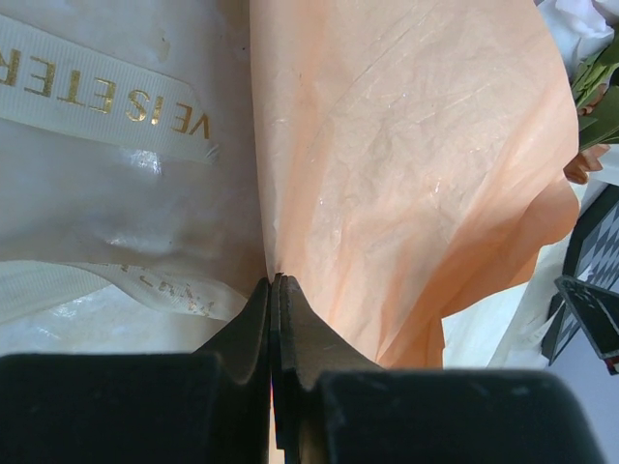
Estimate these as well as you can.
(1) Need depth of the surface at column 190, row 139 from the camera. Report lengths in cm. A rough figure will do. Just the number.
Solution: 14
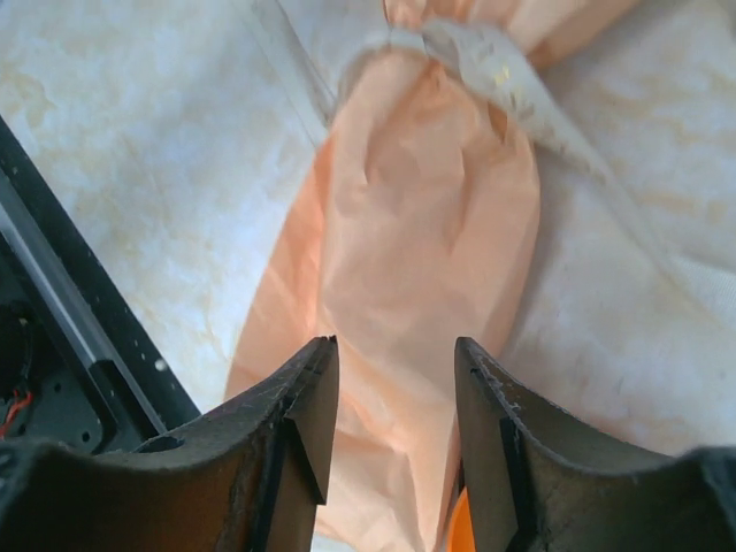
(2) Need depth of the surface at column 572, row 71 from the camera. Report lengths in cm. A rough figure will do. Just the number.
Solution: 23
